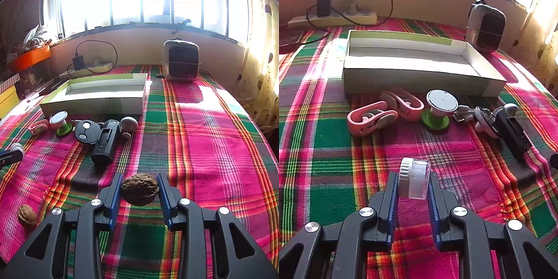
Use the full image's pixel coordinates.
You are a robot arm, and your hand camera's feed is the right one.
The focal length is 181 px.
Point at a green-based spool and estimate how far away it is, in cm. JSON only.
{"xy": [438, 111], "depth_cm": 17.8}
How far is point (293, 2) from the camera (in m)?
0.37
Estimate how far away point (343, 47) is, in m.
0.30
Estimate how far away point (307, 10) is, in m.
0.41
